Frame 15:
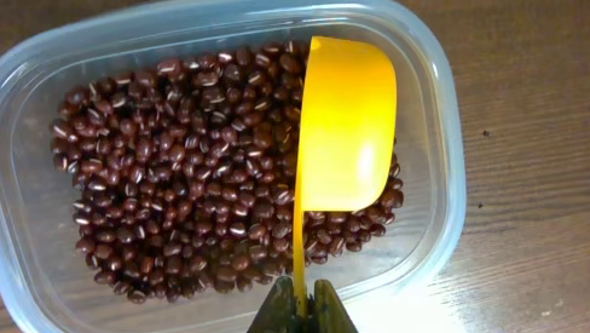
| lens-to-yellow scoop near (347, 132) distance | 125 mm |
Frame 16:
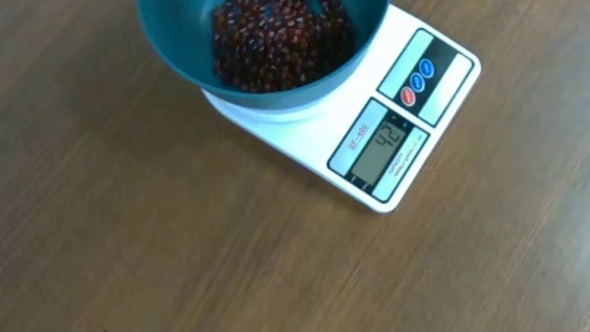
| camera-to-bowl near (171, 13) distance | 362 mm |
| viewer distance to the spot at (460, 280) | 350 mm |
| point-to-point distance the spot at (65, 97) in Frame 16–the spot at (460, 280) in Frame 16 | 366 mm |
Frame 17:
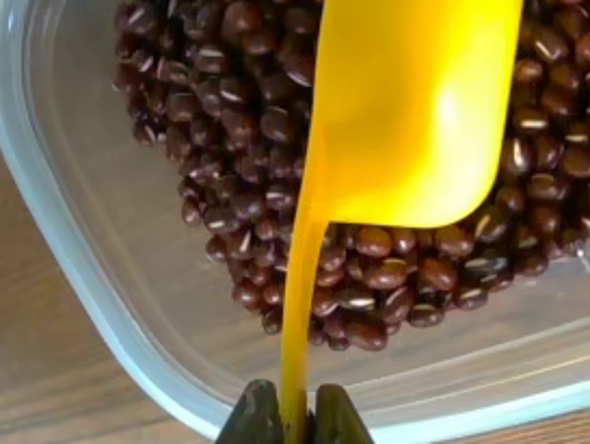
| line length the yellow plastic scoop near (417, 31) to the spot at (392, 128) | 15 mm |
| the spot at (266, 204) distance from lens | 151 mm |
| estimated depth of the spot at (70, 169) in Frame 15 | 152 mm |
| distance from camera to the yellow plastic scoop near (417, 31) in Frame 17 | 106 mm |
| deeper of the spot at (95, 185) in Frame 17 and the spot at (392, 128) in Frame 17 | the spot at (95, 185) in Frame 17 |
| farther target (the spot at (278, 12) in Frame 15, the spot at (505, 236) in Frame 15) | the spot at (505, 236) in Frame 15 |
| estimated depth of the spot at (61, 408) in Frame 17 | 279 mm |
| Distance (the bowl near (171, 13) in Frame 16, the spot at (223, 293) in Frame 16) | 209 mm |
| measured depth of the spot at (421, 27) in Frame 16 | 393 mm |
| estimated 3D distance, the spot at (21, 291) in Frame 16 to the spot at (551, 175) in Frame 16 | 433 mm |
